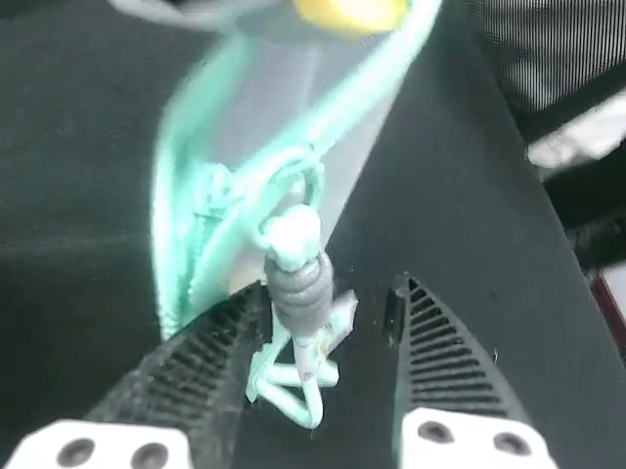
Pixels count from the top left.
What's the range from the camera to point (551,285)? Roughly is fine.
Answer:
~42 centimeters
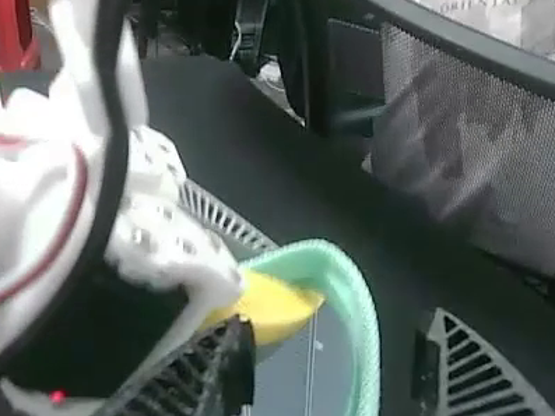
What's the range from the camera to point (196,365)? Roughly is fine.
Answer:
~11 centimeters
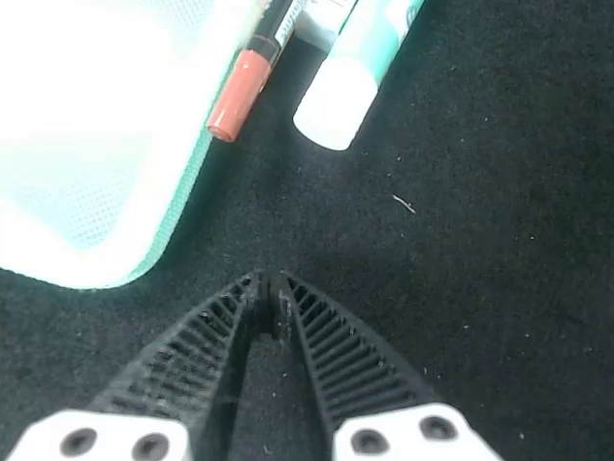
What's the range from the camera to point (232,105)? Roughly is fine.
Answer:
~14 centimeters
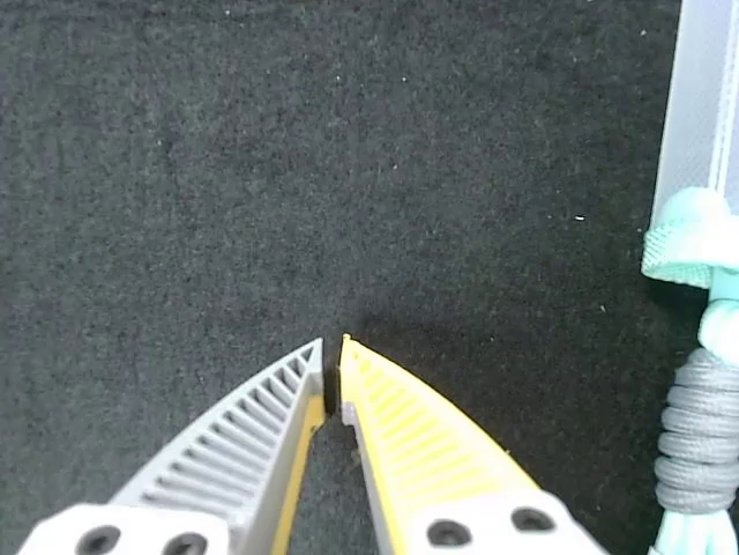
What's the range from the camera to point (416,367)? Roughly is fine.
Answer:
~14 centimeters
